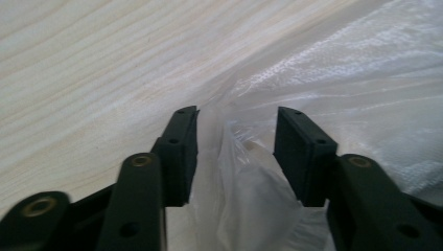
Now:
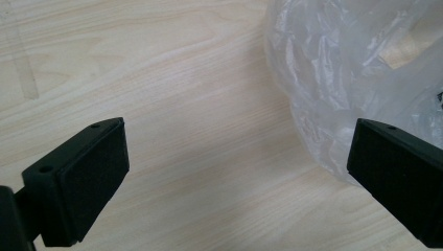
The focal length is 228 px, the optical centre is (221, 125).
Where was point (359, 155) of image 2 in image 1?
on the gripper
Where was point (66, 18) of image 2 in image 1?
out of view
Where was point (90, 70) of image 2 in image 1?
out of view
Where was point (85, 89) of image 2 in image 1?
out of view
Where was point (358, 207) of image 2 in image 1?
out of view
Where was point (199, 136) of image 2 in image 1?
out of view
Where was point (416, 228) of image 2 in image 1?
on the gripper
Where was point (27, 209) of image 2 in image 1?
on the gripper
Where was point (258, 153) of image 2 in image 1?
out of view
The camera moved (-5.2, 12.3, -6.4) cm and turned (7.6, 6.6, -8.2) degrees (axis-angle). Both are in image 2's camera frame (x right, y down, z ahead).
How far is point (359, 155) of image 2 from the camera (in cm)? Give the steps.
Match in image 1: it moves with the camera, so can't triangulate
Depth by eye ≈ 8.7 cm
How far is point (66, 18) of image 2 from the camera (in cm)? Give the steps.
Match in image 1: out of view, so can't triangulate
Depth by eye ≈ 17.4 cm
